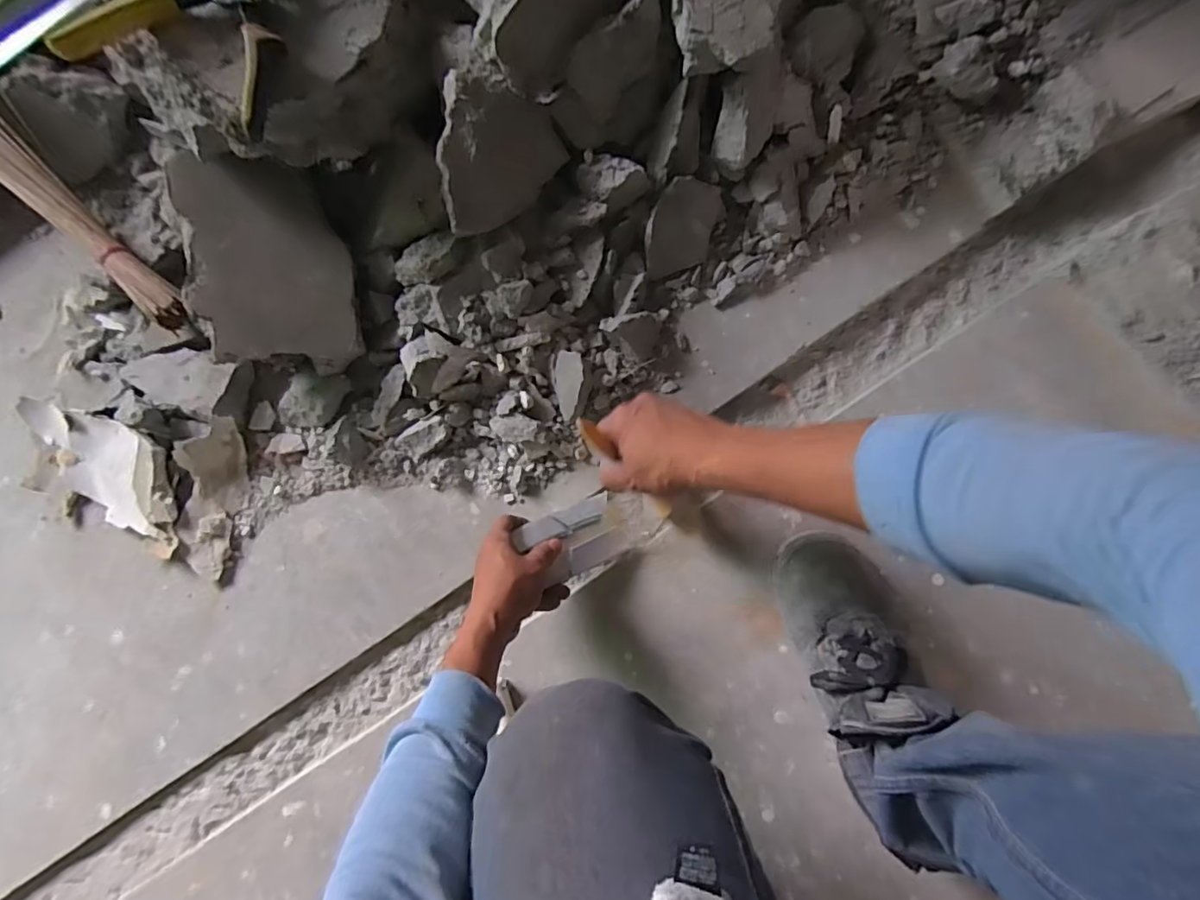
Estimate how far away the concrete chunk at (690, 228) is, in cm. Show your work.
Opposite edges: (698, 179), (652, 281)
True size ~ 12.2 cm
Size in pixels = sqrt((698 - 652)**2 + (281 - 179)**2) = 112 px
Focal length ~ 560 px
Depth = focal length * true size / size in pixels = 560 * 12.2 / 112 = 61.0 cm
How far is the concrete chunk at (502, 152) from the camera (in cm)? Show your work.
Opposite edges: (466, 68), (466, 236)
True size ~ 17.1 cm
Size in pixels = 236 - 68 = 168 px
Depth = focal length * true size / size in pixels = 560 * 17.1 / 168 = 57.0 cm
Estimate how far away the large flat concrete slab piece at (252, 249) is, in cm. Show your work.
Opposite edges: (263, 160), (263, 360)
True size ~ 21.6 cm
Size in pixels = 360 - 160 = 200 px
Depth = focal length * true size / size in pixels = 560 * 21.6 / 200 = 60.5 cm
